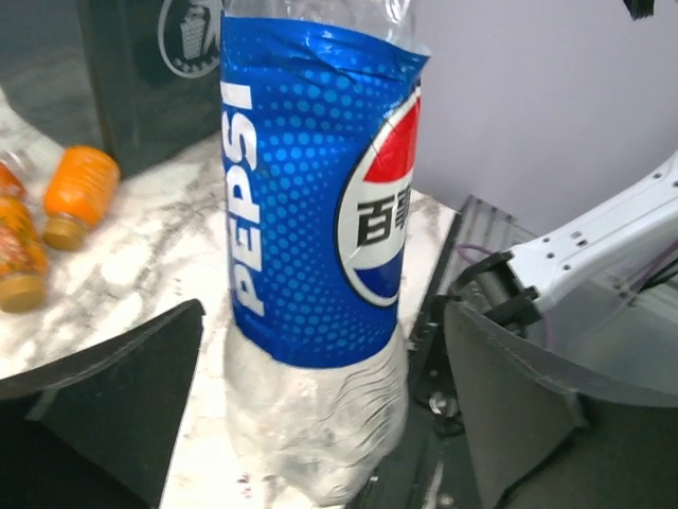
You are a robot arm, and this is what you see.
**Question:** Would shifting the gripper slightly rightward, as seen by the camera, bring it nearer to the cap @ (22, 291)?
**Answer:** no

**Question:** Which image direction, right or left, takes a centred tool away from the bottle @ (81, 190)?
**Answer:** right

**Question:** Which half of the frame is the better place to drop a tool that must not touch the cap @ (22, 291), left or right?
**Answer:** right

